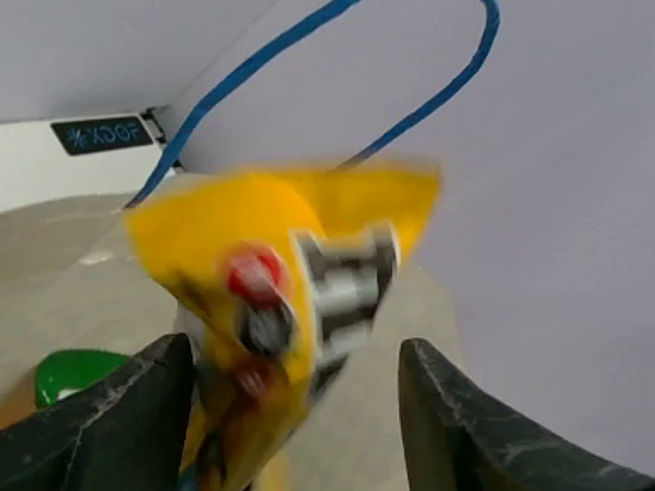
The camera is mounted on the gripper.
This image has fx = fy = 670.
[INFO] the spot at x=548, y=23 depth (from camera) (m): 0.545
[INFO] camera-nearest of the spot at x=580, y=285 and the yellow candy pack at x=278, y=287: yellow candy pack at x=278, y=287
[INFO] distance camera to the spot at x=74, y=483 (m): 0.078
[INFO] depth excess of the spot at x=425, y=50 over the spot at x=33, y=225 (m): 0.412
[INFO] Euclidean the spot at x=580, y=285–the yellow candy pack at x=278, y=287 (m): 0.515
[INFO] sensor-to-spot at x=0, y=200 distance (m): 0.493
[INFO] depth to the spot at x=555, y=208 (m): 0.573
